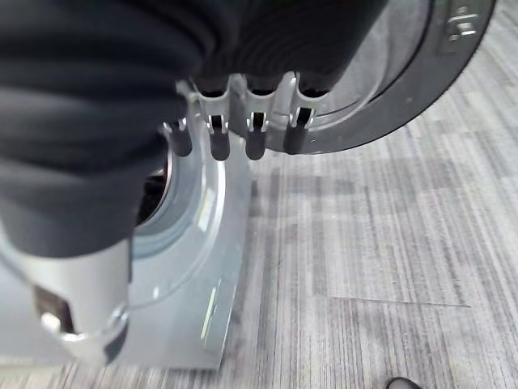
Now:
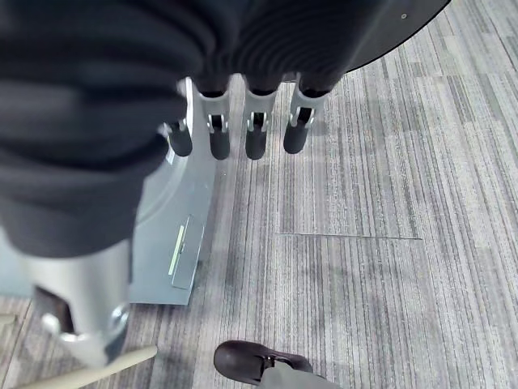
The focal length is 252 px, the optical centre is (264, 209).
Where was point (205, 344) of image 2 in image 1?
out of view
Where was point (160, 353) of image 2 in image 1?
out of view
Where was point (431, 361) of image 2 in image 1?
out of view
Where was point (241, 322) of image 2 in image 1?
out of view
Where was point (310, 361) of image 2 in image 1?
out of view
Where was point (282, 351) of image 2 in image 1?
out of view
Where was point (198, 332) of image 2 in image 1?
out of view
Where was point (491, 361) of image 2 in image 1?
out of view
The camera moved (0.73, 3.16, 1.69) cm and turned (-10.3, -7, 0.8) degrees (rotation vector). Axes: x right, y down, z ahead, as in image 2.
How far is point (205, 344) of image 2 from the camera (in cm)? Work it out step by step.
Same point in image 1: out of view, so can't triangulate
Estimated depth ~ 48.3 cm
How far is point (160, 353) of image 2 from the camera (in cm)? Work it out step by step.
Same point in image 1: out of view, so can't triangulate
Estimated depth ~ 46.8 cm
